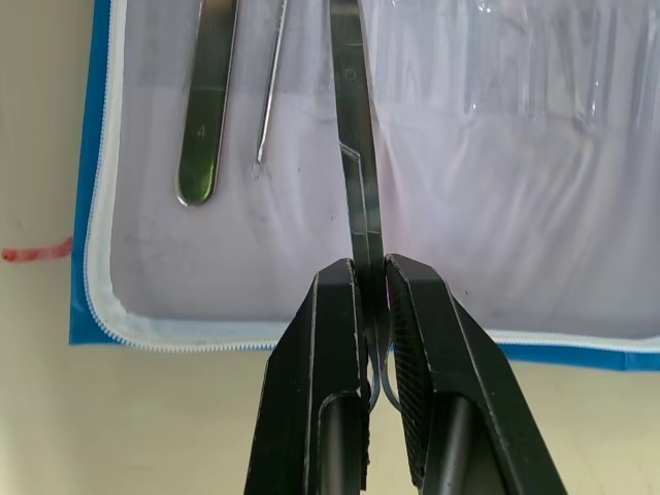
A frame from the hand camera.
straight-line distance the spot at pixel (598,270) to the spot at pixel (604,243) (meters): 0.010
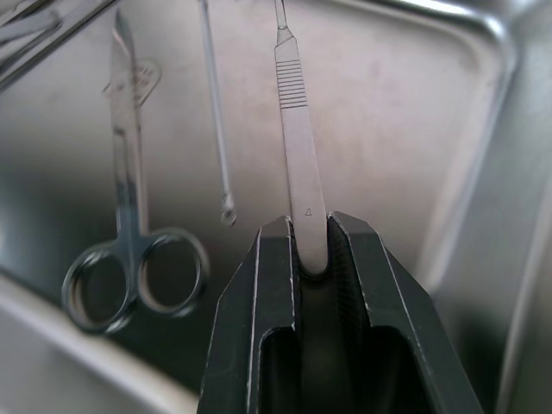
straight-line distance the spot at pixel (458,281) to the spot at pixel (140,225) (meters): 0.105
